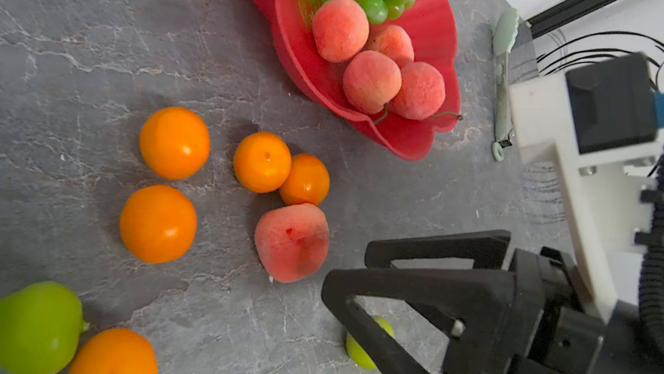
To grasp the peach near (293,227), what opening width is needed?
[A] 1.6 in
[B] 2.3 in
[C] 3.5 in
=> A
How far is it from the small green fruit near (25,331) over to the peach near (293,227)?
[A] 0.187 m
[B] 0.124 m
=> B
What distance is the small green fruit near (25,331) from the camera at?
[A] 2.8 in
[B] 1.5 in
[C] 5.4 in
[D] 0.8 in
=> C
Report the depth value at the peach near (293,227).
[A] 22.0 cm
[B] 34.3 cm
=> A
